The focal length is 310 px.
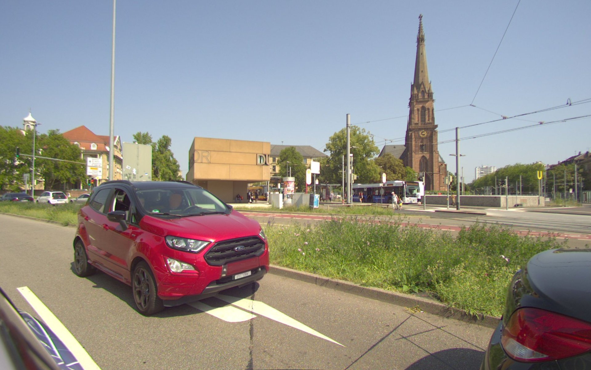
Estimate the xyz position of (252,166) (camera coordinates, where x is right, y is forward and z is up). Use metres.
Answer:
(-4.74, 37.53, 2.02)

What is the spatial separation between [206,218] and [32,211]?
1914 cm

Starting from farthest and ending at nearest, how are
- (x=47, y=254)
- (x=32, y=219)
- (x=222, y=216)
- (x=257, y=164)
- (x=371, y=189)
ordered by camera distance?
(x=371, y=189), (x=257, y=164), (x=32, y=219), (x=47, y=254), (x=222, y=216)

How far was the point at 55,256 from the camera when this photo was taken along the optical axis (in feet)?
23.0

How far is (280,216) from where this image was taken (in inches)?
737

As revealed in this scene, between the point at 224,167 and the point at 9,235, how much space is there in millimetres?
25975

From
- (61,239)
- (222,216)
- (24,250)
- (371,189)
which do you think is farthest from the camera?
(371,189)

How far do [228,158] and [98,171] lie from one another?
67.1ft

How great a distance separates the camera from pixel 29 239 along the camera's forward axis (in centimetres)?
960

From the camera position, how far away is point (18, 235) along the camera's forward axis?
1055 centimetres

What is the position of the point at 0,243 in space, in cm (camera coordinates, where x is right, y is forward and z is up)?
(-851, 900, -168)

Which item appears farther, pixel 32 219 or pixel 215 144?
pixel 215 144

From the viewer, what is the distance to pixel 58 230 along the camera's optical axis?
11812mm

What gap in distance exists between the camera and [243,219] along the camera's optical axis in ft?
13.9

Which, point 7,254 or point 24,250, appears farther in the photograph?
point 24,250

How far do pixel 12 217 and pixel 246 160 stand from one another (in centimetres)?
2245

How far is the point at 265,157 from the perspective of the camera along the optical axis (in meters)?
38.4

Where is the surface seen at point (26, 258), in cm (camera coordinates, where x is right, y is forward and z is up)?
(-584, 679, -160)

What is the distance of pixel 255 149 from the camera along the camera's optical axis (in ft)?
124

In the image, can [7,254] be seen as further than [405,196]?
No

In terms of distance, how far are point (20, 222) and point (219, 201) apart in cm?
1634

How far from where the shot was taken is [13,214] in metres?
19.0

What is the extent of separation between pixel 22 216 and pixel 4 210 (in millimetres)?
4186
